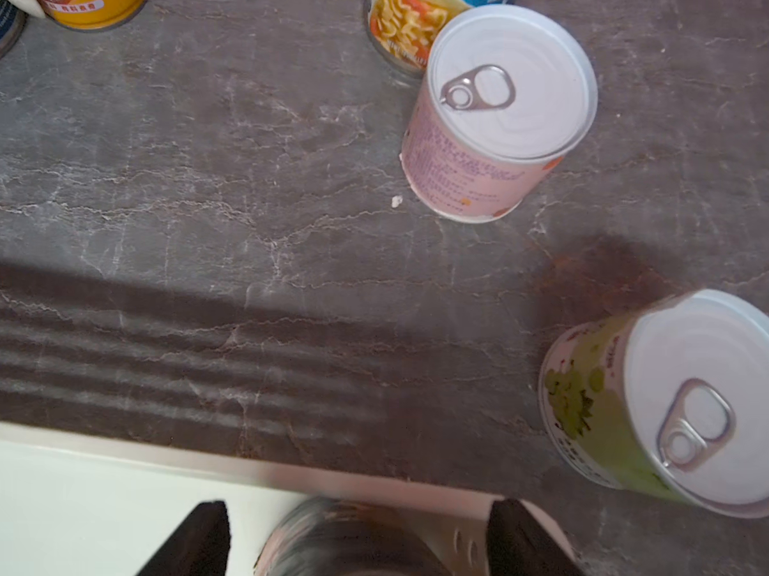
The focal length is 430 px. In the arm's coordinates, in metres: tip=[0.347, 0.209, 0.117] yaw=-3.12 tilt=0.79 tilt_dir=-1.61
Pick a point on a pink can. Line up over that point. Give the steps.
Pink can: pixel (508, 101)
Going straight down, the gripper lands at: (342, 481)
Offset right in the image ≈ 0.067 m
Offset up in the image ≈ 0.146 m
Image right, in the arm's axes = (cos(yaw), sin(yaw)) = (cos(-3.12), sin(-3.12)) = (-1.000, -0.022)
Image up, in the arm's axes = (-sin(yaw), cos(yaw)) = (0.022, -1.000)
Move = offset right × image right + offset up × image up = 0.067 × (-1.000, -0.022) + 0.146 × (0.022, -1.000) = (-0.064, -0.147) m
New position = tip + move = (0.347, 0.209) + (-0.064, -0.147) = (0.283, 0.062) m
Length of the move = √((-0.064)² + (-0.147)²) = 0.160 m
Lined up already (within 0.02 m)? 0.160 ≥ 0.02, so no
